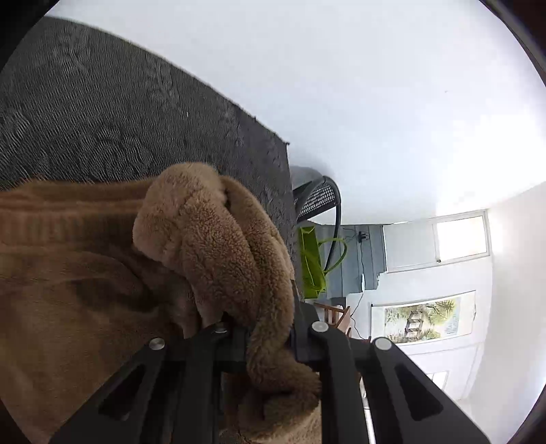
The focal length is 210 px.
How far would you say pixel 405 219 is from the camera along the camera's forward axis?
230.5 cm

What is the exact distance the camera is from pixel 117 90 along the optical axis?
16.5cm

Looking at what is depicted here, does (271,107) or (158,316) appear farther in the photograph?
(271,107)

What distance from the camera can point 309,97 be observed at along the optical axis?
37.7 centimetres

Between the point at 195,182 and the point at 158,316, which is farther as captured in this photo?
the point at 158,316

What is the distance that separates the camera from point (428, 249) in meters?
2.50

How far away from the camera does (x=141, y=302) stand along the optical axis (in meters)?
0.15

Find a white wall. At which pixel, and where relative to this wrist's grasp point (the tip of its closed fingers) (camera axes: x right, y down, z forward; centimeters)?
(341, 85), offset (14.8, -33.5, 20.0)

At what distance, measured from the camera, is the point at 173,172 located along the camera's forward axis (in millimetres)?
99

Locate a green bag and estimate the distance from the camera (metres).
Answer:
(309, 259), 0.710 metres

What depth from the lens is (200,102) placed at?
0.981ft

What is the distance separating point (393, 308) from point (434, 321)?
2.623ft

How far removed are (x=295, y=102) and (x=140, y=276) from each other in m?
0.44

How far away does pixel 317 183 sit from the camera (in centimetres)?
69.3

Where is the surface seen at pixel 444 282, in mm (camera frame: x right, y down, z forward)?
(2686, 756, 2297)

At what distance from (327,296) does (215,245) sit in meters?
2.71

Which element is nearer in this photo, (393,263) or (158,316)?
(158,316)

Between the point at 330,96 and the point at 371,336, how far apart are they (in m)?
3.40

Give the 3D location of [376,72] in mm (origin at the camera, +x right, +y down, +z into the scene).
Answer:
(209, -310, 276)

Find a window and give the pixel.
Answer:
(460,237)
